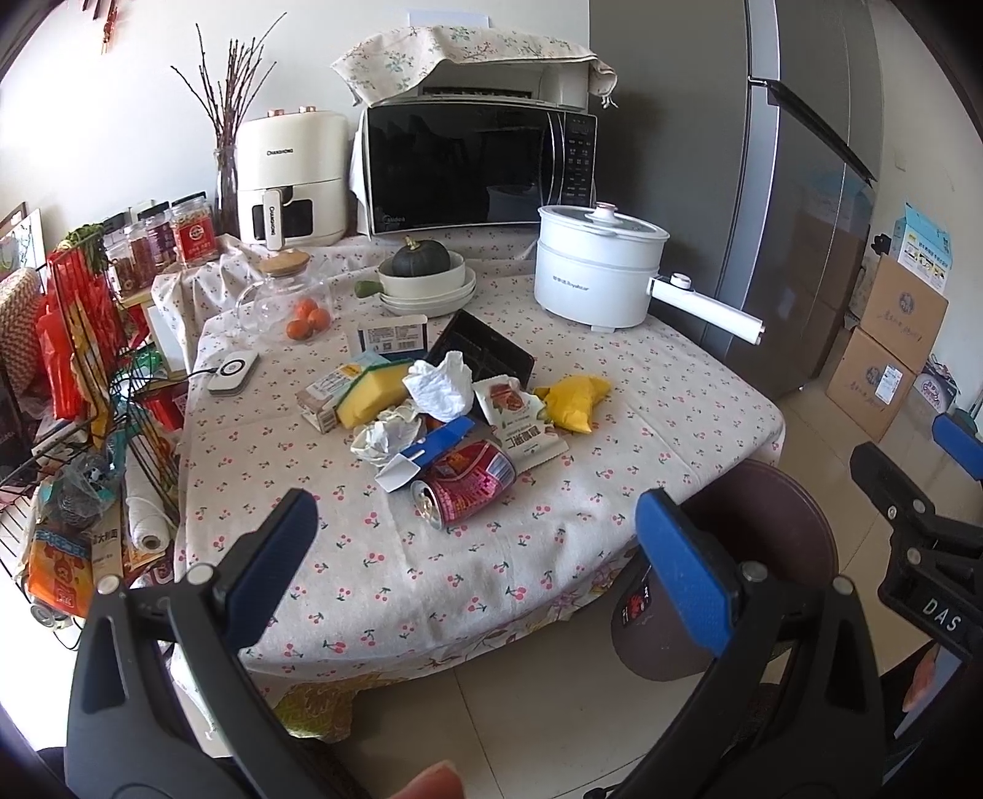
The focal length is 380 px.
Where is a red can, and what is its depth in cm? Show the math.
Pixel: (472, 476)
Edges: (419, 510), (504, 454)
Span in the image = sqrt((504 - 419)**2 + (510 - 454)**2) = 102 px
Real span ~ 9.0 cm
Depth = focal length * real span / span in the image = 380 * 9.0 / 102 = 33.5 cm
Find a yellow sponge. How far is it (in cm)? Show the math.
Pixel: (376, 389)
Edges: (363, 372), (386, 407)
Span in the image = sqrt((386 - 363)**2 + (407 - 372)**2) = 42 px
Real span ~ 4.1 cm
Depth = focal length * real span / span in the image = 380 * 4.1 / 42 = 37.1 cm
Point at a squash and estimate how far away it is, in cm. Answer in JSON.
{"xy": [421, 259], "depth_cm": 59.6}
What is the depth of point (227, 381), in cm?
44.7
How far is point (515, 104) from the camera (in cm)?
55.1
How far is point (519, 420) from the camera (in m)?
0.38
